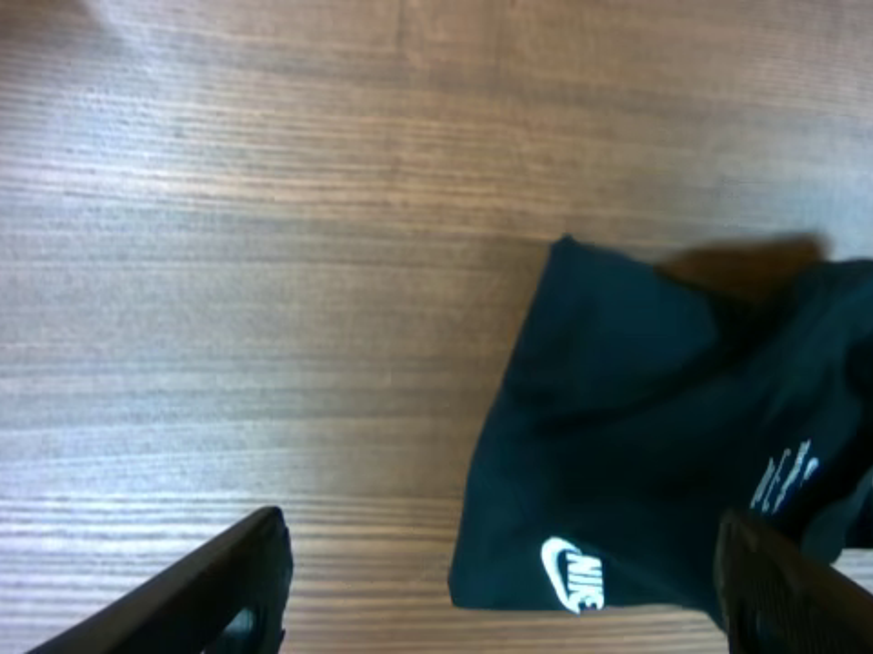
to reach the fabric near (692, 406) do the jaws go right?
yes
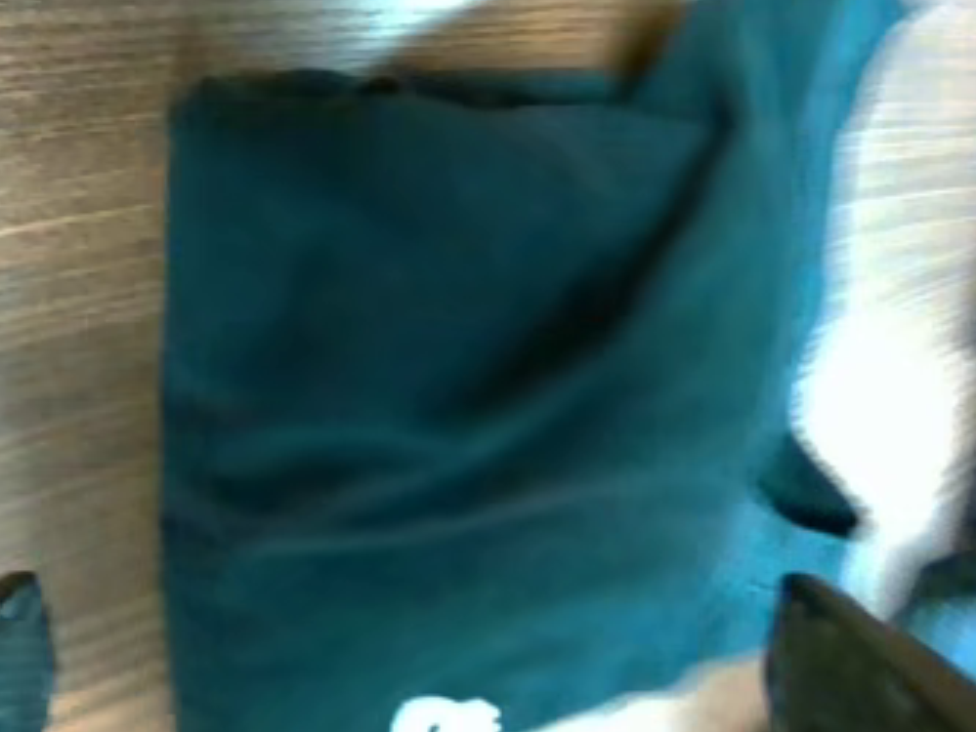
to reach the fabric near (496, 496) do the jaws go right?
yes
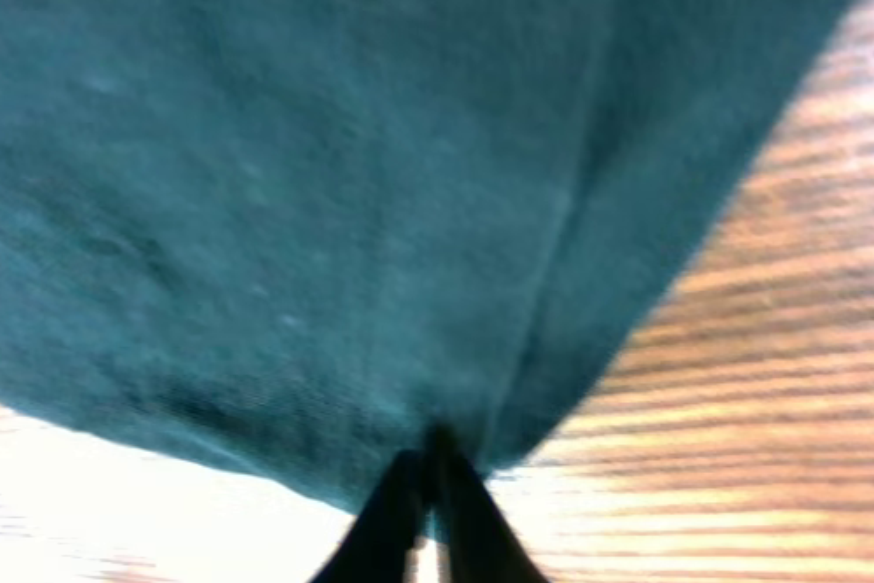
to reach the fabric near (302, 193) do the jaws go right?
no
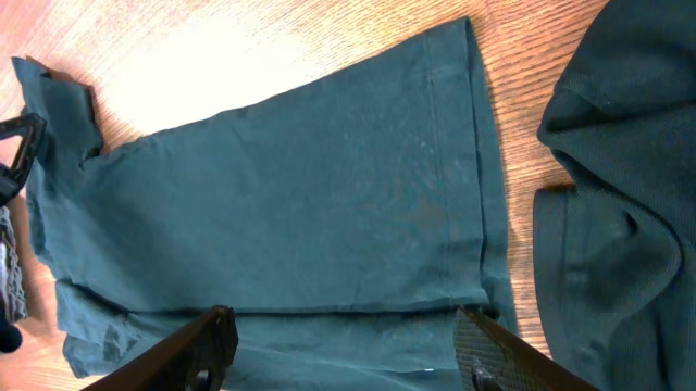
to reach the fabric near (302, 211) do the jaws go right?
no
